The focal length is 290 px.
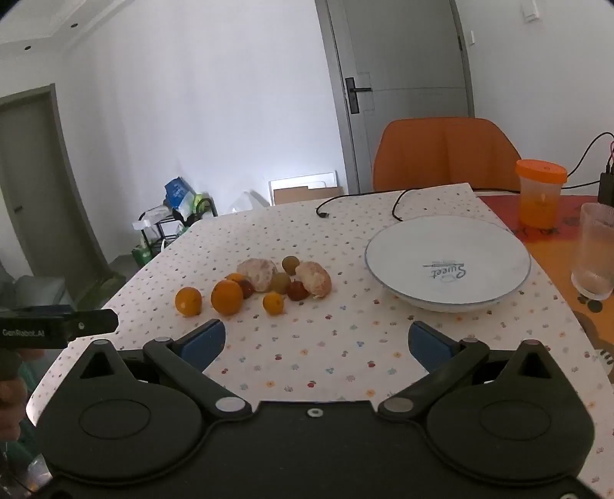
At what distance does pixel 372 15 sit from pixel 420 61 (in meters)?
0.418

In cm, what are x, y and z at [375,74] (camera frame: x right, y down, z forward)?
(36.1, -108.2, 145.5)

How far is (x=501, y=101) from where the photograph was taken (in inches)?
42.20

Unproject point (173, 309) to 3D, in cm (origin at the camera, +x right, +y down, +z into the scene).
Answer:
(-20.6, 8.0, 37.5)

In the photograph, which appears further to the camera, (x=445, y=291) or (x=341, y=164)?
(x=341, y=164)

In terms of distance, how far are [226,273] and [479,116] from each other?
172.3 centimetres

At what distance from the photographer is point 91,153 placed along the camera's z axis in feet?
6.275

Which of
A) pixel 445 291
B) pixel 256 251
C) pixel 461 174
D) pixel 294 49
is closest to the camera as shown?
pixel 445 291

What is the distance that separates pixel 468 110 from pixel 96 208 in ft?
10.597

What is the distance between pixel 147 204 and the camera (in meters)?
2.111

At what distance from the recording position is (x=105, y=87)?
1619 millimetres

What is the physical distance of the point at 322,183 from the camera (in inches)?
72.25

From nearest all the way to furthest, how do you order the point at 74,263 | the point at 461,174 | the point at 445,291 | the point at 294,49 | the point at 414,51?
the point at 445,291, the point at 461,174, the point at 414,51, the point at 294,49, the point at 74,263

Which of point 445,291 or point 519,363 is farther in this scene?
point 445,291

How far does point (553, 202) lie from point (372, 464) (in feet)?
1.698

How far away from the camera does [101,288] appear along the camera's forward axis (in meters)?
2.072

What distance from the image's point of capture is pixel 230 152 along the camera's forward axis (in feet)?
6.019

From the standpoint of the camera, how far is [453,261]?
34.7 cm

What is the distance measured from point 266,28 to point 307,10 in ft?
0.952

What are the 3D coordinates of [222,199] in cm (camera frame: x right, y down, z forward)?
(-68.7, -40.3, 200.9)

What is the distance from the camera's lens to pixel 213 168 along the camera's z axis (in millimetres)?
1905

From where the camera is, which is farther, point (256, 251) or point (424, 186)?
point (424, 186)

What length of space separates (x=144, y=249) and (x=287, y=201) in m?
1.253
